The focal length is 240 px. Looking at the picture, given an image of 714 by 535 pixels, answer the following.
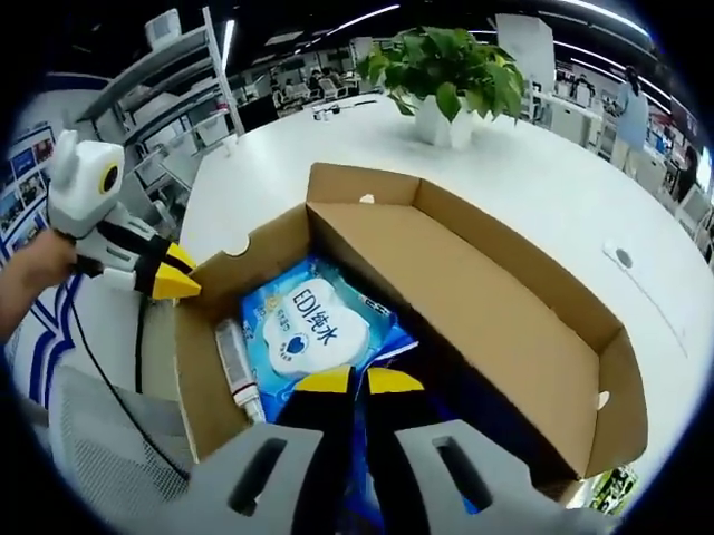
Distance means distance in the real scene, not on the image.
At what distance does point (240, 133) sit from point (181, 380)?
2.041 meters

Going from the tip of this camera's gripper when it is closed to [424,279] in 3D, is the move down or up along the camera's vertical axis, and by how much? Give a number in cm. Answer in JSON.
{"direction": "up", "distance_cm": 4.5}

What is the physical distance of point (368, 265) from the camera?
0.484 feet

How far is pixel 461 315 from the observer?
12.2cm

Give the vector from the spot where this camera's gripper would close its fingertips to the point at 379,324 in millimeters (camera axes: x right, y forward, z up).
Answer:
(2, 10, 18)

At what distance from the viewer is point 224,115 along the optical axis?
1.521m

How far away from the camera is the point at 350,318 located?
147 mm

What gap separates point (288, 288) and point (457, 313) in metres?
0.145

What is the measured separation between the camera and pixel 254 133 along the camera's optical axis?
1076 mm

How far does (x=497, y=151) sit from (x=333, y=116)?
2.473 ft

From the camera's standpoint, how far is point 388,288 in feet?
0.450

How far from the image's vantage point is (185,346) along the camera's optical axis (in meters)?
0.138

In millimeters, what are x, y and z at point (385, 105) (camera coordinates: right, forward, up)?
(129, 921, 743)

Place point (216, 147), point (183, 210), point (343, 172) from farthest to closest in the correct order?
1. point (183, 210)
2. point (216, 147)
3. point (343, 172)

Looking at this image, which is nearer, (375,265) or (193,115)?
(375,265)

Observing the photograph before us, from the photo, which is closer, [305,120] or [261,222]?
[261,222]

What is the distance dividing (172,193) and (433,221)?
8.587 ft

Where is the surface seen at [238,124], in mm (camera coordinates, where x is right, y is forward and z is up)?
(-986, 1505, 1145)

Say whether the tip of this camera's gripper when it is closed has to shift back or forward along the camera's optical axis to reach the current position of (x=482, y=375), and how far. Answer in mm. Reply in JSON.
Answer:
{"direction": "back", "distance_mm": 39}

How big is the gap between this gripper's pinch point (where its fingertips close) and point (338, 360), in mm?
23

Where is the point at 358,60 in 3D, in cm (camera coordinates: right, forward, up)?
(0.1, 38.2, 45.6)

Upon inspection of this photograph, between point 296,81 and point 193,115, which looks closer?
point 193,115

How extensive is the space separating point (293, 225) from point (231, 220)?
0.908ft

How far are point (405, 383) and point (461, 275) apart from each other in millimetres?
106

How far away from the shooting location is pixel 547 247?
0.231 metres

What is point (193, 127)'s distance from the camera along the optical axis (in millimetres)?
1418

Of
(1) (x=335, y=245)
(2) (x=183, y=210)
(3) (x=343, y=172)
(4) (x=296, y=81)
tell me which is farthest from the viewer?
(4) (x=296, y=81)
